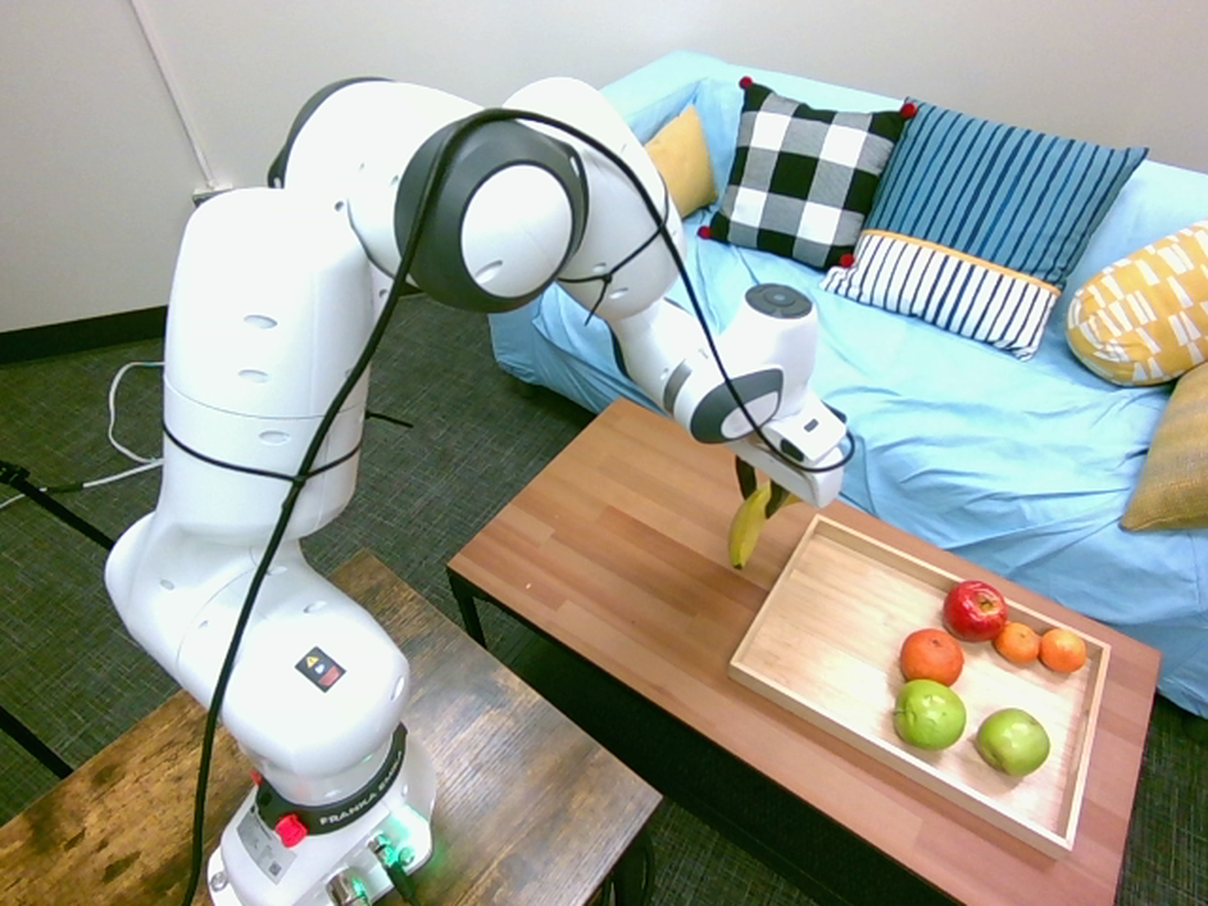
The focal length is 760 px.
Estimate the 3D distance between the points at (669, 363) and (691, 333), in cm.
4.5
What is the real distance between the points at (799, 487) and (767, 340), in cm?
22.6
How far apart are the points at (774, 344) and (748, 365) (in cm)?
3.4
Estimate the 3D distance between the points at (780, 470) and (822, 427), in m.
0.089
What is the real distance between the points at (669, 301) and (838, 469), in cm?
38.9
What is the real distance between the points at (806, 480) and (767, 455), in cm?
6.0
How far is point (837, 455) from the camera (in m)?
0.860
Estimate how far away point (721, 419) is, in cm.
74.6
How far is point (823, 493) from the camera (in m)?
0.870
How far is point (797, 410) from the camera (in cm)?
83.9
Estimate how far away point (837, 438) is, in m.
0.844
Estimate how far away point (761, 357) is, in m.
0.752
